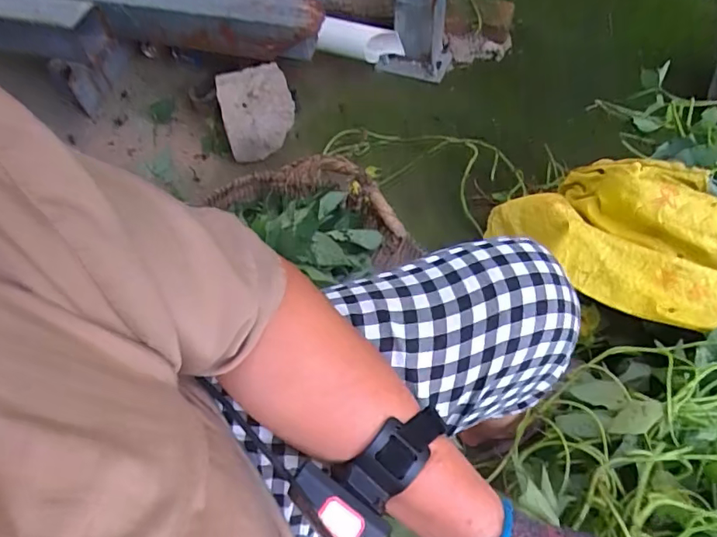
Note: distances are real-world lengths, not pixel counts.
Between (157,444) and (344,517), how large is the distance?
146 mm

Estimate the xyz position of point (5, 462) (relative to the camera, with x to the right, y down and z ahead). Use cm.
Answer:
(-11.8, 6.5, 17.0)

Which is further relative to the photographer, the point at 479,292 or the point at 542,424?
the point at 542,424

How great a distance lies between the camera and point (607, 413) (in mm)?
672

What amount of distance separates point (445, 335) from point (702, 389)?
0.46 m

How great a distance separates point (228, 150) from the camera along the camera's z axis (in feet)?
4.27

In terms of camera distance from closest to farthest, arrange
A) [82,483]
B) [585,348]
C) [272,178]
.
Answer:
[82,483], [585,348], [272,178]

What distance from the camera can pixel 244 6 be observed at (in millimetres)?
1431

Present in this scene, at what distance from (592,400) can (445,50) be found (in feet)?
4.18

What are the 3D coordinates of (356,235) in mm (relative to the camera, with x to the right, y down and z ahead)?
(-4, -61, 941)

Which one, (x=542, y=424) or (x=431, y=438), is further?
(x=542, y=424)

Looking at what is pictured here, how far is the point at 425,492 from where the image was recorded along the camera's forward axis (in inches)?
12.99

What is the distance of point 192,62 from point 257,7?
0.26m

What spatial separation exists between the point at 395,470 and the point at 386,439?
20 millimetres

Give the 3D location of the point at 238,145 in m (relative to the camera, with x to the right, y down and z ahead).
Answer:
(-0.302, -0.310, 1.284)

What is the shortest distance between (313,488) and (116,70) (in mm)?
1604

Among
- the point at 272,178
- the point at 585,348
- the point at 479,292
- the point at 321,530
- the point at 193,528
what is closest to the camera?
the point at 193,528

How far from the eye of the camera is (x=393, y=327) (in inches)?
15.65

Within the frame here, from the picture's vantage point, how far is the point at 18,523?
0.554 feet

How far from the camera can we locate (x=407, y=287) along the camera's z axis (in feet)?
1.36

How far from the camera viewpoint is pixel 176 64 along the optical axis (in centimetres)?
157.7

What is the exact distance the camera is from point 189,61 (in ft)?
5.03

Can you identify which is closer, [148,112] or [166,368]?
[166,368]
